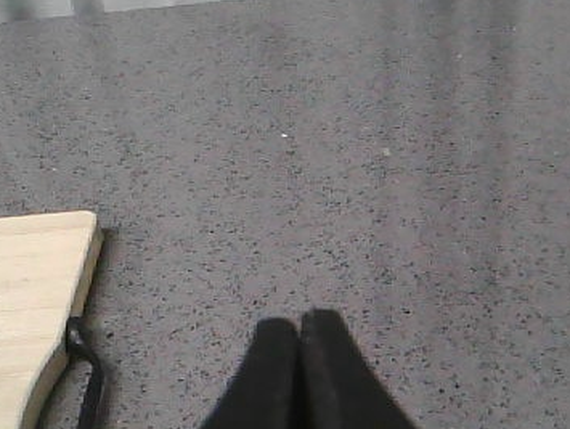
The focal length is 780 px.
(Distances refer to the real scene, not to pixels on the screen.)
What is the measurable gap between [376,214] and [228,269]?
9.2 centimetres

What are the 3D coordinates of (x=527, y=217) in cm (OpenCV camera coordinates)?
(13.6, 0.2, 44.0)

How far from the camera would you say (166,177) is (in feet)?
1.66

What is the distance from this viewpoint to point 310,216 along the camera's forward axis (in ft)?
1.51

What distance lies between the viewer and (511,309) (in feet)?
1.27

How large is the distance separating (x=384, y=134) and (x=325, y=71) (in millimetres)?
103

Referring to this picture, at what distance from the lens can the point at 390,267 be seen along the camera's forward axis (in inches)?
16.50

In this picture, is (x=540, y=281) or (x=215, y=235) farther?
(x=215, y=235)

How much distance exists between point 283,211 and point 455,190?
0.10m

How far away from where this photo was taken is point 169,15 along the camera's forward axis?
0.71 m

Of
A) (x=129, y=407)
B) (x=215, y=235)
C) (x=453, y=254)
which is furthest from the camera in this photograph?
(x=215, y=235)

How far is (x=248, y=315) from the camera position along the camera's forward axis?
1.319 ft

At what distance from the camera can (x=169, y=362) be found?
1.257 ft

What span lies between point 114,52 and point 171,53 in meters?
0.05

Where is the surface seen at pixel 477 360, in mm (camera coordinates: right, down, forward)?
(88, 67, 365)

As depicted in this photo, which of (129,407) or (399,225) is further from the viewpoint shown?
(399,225)

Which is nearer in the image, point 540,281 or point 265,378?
point 265,378

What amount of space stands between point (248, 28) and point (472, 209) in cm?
30.9

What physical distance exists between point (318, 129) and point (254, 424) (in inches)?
18.02

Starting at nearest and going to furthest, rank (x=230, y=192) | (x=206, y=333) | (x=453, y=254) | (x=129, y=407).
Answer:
(x=129, y=407)
(x=206, y=333)
(x=453, y=254)
(x=230, y=192)

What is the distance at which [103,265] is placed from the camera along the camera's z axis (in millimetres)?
444

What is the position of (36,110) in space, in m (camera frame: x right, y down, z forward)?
(-0.187, -0.079, 0.595)

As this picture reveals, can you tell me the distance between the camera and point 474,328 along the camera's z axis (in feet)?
1.25
